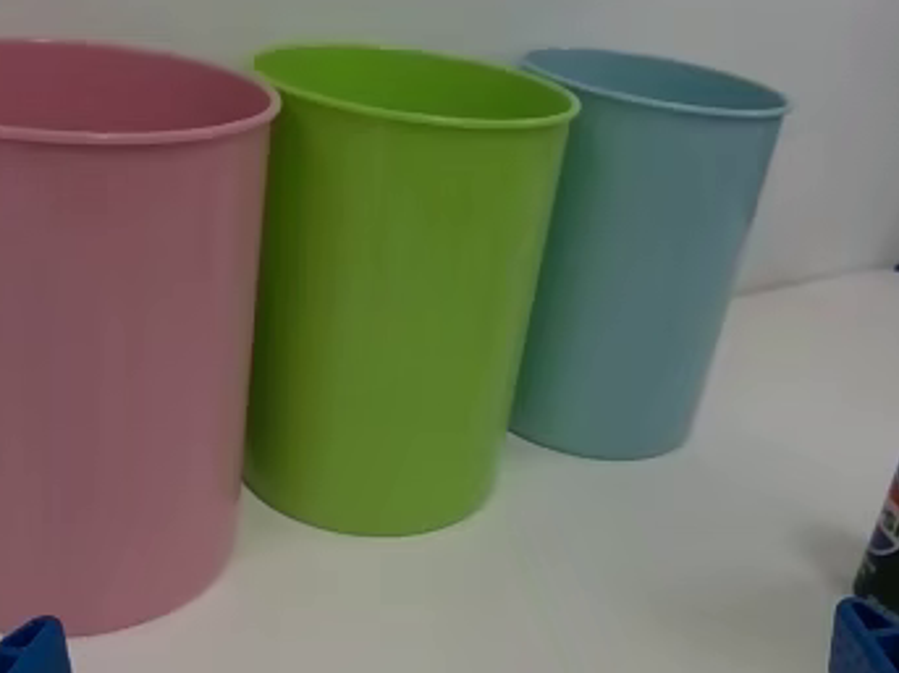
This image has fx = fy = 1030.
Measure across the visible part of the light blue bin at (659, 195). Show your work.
Actual span ≈ 25.9 cm
Opposite edges: (642, 456), (657, 58)
Span in pixels = √((657 - 642)² + (456 - 58)²) = 398 px
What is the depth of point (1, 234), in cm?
35.6
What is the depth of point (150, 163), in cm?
36.2
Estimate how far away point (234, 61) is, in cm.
55.5
